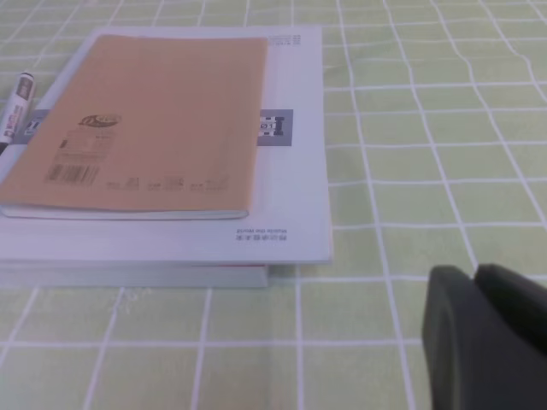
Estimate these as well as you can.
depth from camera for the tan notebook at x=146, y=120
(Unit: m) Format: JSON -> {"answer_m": 0.343}
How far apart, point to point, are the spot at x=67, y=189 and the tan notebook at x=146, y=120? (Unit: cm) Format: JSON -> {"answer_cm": 7.6}
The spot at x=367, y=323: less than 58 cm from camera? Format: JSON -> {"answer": true}
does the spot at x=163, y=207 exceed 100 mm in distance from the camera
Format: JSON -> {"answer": true}
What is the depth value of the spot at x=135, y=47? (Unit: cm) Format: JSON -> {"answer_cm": 42.0}
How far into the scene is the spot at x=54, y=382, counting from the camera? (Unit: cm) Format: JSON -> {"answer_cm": 23.9}
